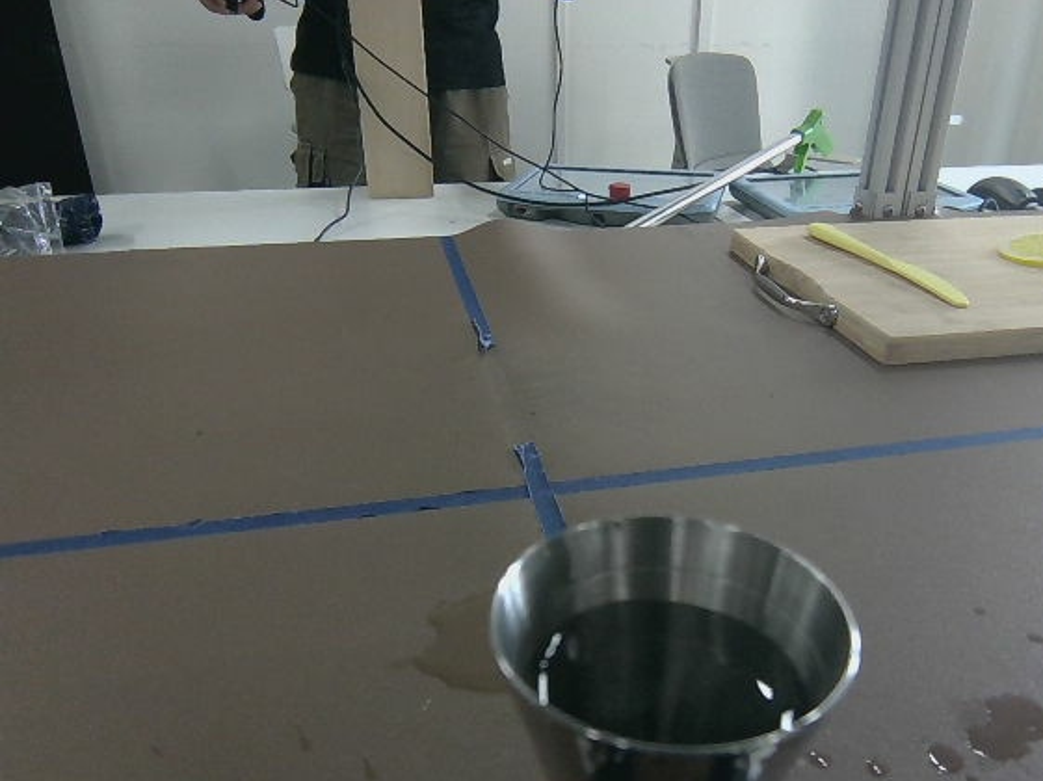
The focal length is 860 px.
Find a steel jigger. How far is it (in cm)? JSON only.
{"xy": [670, 668], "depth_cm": 13.7}
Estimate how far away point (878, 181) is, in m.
0.742
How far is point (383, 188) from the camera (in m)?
1.233
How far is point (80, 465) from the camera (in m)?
0.375
